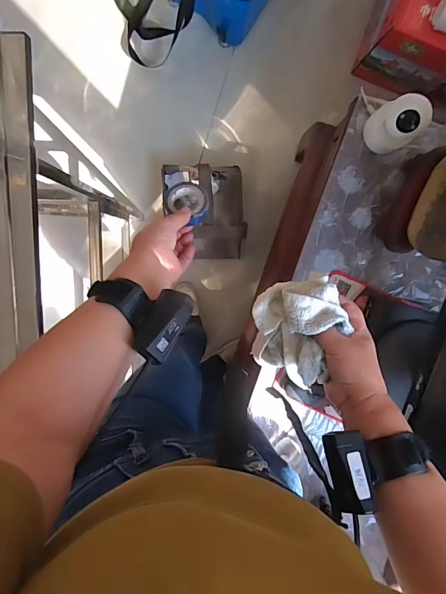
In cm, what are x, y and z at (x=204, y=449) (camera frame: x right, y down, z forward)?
(-1.9, 15.8, 38.9)

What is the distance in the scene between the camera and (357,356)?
395 mm

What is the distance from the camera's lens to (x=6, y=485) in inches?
8.72

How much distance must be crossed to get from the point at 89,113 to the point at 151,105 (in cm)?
18.9

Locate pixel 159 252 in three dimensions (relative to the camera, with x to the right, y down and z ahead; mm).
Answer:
(-71, -50, 422)

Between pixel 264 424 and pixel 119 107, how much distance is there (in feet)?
3.213

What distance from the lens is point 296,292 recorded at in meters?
0.416

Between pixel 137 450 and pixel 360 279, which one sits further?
pixel 360 279

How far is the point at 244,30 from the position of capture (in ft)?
3.551

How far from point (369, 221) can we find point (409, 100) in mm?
225

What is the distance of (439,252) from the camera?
24.81 inches

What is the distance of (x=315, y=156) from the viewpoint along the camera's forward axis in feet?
3.095

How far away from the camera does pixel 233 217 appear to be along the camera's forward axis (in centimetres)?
119.5

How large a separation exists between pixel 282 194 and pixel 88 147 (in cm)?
60.6

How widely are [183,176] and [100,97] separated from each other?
34.0 cm

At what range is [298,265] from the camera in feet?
2.643

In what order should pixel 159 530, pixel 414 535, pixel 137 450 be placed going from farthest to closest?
1. pixel 137 450
2. pixel 414 535
3. pixel 159 530

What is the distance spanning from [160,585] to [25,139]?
1.392 feet

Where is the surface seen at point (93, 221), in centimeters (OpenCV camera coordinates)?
(-23.2, -13.6, 67.4)

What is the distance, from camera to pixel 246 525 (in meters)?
0.209

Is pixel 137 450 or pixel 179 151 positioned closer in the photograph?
pixel 137 450

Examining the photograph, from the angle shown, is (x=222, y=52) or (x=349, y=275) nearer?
(x=349, y=275)

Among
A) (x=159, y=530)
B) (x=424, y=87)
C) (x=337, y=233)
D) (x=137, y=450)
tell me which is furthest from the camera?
(x=424, y=87)
